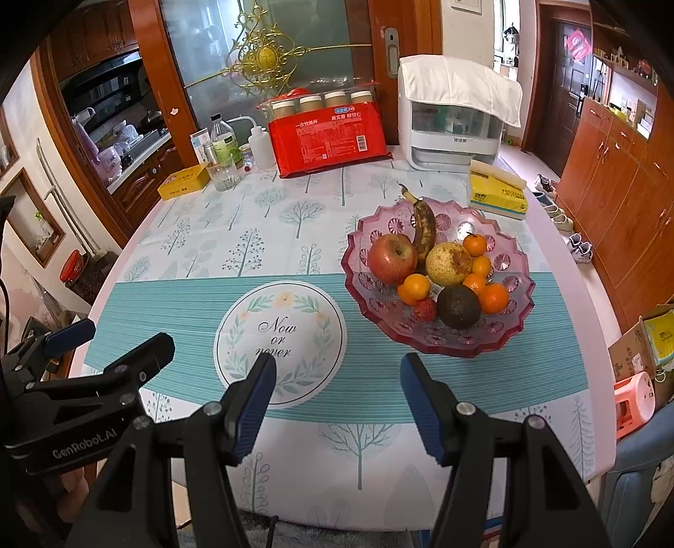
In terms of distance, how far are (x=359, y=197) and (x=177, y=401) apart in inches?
20.41

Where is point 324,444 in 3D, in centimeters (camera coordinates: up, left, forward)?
(-18.4, 1.6, 26.8)

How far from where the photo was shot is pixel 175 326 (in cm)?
38.6

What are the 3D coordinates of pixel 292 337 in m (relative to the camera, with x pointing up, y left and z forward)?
(-0.067, 0.064, 0.357)

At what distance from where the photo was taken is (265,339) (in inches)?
14.10

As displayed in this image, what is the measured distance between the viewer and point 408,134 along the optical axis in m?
0.50

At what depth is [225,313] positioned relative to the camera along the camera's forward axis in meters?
0.39

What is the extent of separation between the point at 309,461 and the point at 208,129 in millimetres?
949

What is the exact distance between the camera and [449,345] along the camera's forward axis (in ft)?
0.87

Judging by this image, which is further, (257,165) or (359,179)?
(257,165)

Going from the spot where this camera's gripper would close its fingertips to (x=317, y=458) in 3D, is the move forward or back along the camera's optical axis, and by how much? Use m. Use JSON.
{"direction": "forward", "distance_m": 0.128}

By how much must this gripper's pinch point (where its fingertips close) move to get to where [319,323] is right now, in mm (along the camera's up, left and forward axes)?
(-11, 27, 236)

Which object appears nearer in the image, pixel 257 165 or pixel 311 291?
pixel 311 291

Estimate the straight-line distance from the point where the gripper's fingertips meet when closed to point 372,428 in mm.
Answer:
197

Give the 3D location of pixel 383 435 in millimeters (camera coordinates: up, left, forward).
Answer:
(-172, -54, 267)

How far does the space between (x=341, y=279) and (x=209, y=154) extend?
0.64 meters

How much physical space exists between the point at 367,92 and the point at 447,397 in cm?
68.5

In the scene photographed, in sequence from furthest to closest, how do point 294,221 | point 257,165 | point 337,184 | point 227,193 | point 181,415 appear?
point 257,165
point 227,193
point 337,184
point 294,221
point 181,415

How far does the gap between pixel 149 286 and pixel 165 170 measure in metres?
1.51

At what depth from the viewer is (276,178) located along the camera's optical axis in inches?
24.59

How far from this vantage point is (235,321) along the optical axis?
1.251ft

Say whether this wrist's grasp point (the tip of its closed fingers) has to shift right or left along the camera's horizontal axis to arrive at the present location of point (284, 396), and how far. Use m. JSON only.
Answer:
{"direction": "left", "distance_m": 0.070}

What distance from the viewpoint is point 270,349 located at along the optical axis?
1.144ft

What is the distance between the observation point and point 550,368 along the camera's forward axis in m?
0.27

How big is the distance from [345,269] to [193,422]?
0.914 feet

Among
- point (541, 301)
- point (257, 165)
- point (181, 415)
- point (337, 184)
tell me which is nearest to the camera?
point (181, 415)

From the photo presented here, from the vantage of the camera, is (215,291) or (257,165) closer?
(215,291)
